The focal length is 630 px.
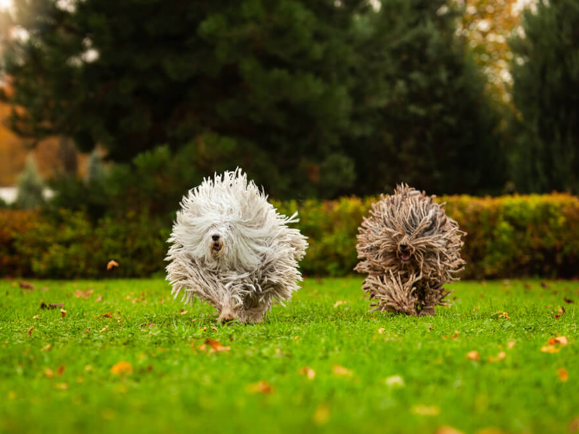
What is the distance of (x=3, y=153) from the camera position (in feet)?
187

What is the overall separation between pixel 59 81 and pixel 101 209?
12.5ft

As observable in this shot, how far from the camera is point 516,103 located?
18.5 metres

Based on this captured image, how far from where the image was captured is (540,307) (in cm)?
851

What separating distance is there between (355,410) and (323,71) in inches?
565

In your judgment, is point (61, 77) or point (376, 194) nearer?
point (61, 77)

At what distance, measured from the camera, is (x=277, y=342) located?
5.54 m

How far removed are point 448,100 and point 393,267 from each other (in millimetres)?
16560

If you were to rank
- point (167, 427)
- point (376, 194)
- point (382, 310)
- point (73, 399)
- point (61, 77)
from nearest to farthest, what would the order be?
point (167, 427), point (73, 399), point (382, 310), point (61, 77), point (376, 194)

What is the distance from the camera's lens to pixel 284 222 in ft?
24.0

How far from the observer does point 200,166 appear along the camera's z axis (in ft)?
47.0

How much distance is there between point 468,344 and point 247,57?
11388 mm

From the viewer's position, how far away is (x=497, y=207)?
13.5 metres

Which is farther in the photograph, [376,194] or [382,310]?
[376,194]

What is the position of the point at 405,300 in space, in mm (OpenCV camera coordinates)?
(1337, 967, 7303)

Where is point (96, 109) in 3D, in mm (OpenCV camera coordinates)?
(-5162, -2887, 16882)

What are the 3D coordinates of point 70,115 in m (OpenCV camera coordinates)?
(-5.78, -2.67, 16.65)

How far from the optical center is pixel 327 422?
3345 millimetres

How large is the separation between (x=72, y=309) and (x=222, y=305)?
2762mm

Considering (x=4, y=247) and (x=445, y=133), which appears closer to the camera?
(x=4, y=247)

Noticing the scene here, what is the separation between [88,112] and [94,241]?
457 cm

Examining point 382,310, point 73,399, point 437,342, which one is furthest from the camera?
point 382,310

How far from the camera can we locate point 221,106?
1641 centimetres
